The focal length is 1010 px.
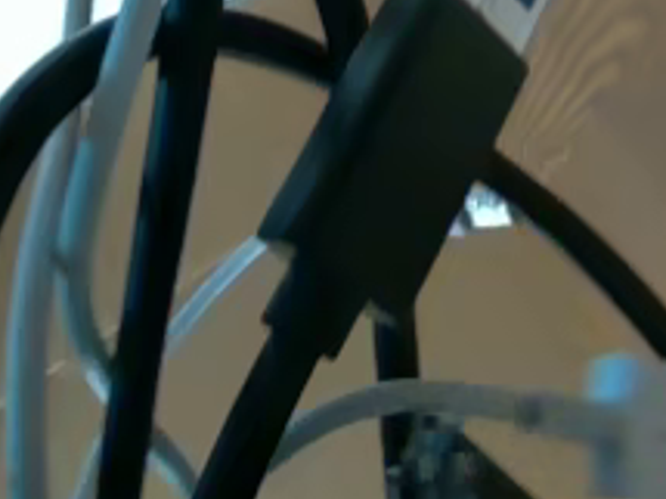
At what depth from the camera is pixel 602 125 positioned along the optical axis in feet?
1.92

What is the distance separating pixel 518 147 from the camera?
77.1 cm

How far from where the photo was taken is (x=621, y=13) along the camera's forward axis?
1.558 ft

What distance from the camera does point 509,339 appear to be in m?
0.95
